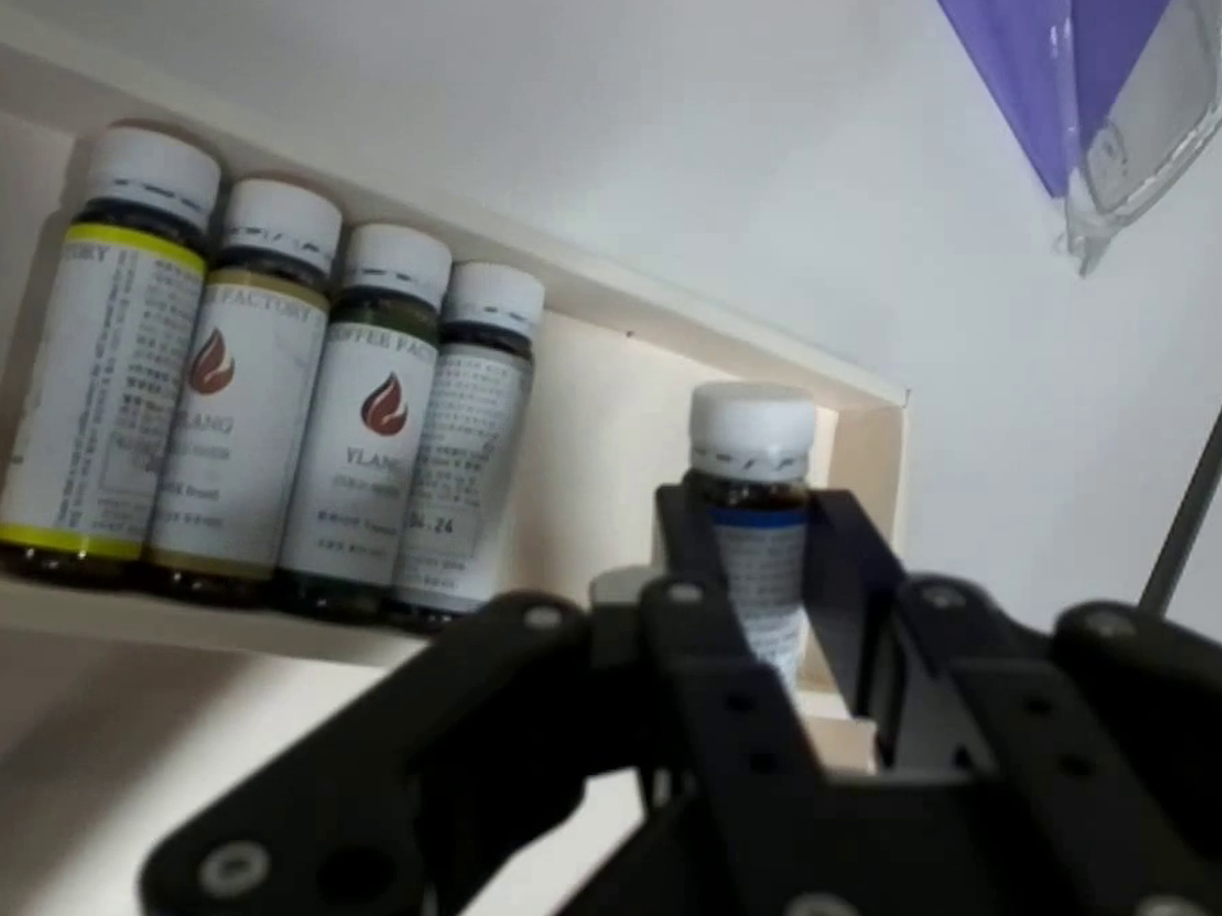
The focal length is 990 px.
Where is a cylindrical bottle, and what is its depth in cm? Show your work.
Position in the image: (121, 312)
Edge pixels: (57, 579), (167, 137)
Size in the image = sqrt((167 - 57)**2 + (579 - 137)**2) = 455 px
Real size ~ 8.1 cm
Depth = focal length * real size / size in the image = 990 * 8.1 / 455 = 17.6 cm
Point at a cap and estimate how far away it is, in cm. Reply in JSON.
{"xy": [151, 170], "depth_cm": 18.0}
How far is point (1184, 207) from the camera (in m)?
0.45
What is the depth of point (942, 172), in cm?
34.7
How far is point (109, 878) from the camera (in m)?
0.19
